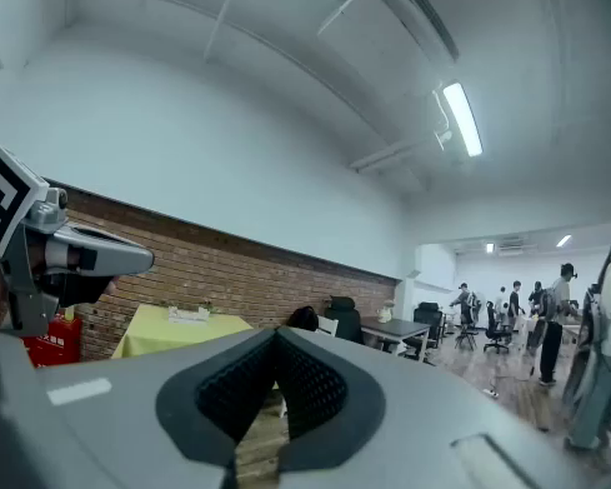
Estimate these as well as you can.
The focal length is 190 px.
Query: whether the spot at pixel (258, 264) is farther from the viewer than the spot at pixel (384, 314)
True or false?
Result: False
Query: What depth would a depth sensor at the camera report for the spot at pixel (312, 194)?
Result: The spot at pixel (312, 194) sits 6.6 ft from the camera.
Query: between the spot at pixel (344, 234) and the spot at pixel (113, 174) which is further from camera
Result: Out of the spot at pixel (344, 234) and the spot at pixel (113, 174), the one further from the camera is the spot at pixel (344, 234).
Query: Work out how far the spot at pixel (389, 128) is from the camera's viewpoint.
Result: Relative to the camera, the spot at pixel (389, 128) sits at a depth of 7.5 ft.
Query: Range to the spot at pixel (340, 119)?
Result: The camera depth at the spot at pixel (340, 119) is 6.9 ft.
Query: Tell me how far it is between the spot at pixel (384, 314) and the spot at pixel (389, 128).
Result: The spot at pixel (384, 314) and the spot at pixel (389, 128) sit about 8.3 ft from each other.
